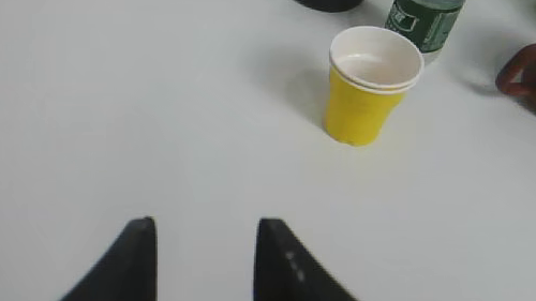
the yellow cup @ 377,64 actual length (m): 0.10
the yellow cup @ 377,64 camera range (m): 0.44
